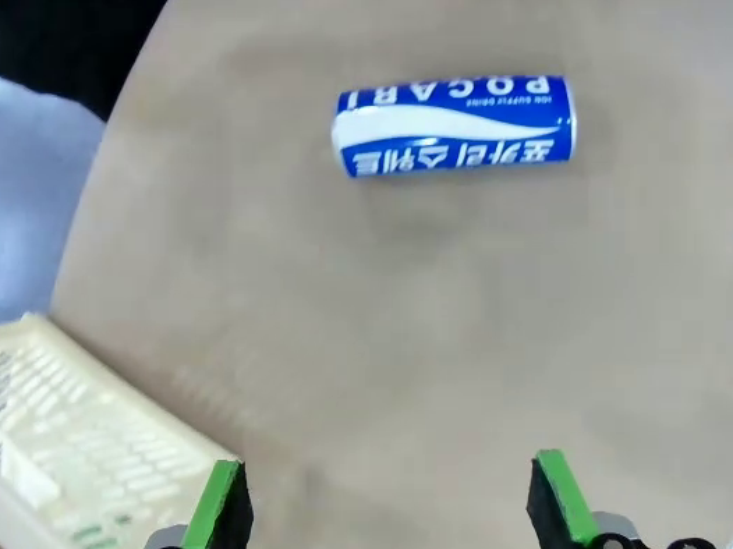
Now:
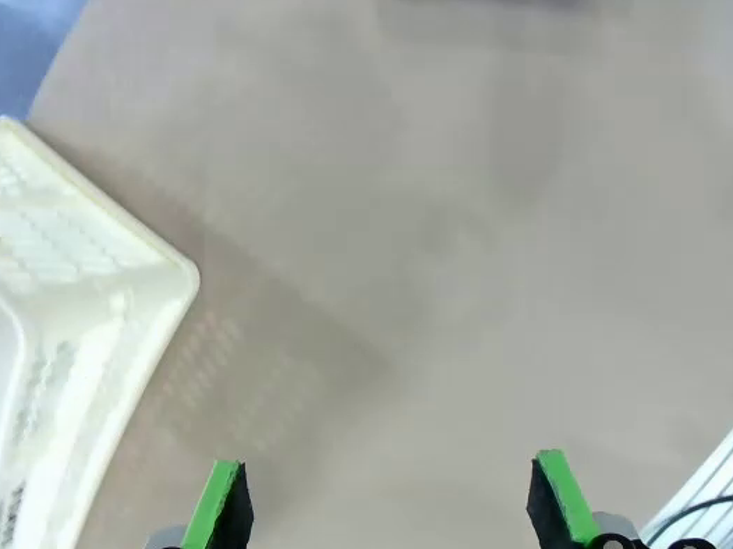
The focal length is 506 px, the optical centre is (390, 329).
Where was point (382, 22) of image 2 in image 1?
[372, 222]
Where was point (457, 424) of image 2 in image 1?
out of view
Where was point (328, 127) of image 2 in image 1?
[337, 333]
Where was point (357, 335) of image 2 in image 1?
[390, 508]
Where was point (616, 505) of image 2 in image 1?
out of view
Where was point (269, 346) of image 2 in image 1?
[315, 520]
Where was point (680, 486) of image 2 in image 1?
out of view
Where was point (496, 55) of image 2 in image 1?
[486, 244]
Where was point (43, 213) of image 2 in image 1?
[94, 441]
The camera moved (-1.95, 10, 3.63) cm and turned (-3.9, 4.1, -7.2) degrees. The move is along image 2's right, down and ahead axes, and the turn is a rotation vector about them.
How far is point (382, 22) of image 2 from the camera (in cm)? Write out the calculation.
In image 1: (372, 222)
Lens distortion: too large to triangulate
Depth by eye ≈ 27.8 cm
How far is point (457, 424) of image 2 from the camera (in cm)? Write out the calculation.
In image 1: out of view, so can't triangulate
Depth by eye ≈ 32.9 cm
